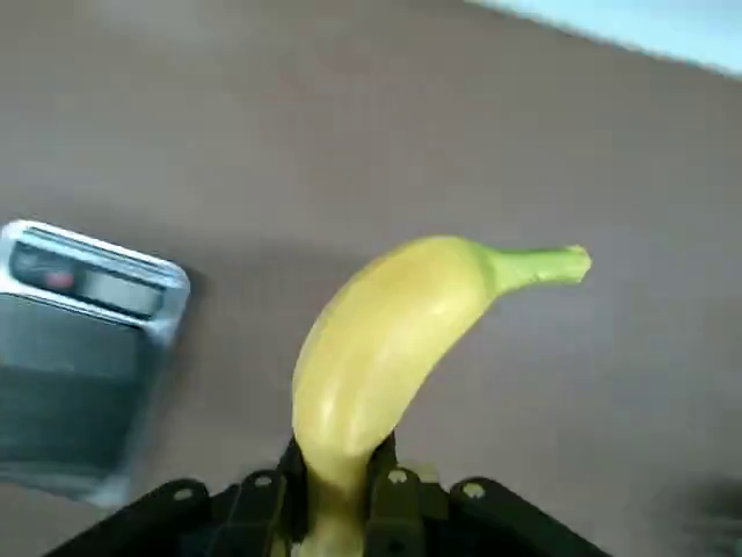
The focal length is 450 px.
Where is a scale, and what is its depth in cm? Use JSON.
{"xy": [91, 308], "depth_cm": 36.1}
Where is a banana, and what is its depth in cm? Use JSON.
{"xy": [375, 342], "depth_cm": 11.8}
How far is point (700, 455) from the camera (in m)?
0.398
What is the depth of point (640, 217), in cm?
39.8
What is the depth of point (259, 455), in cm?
39.1
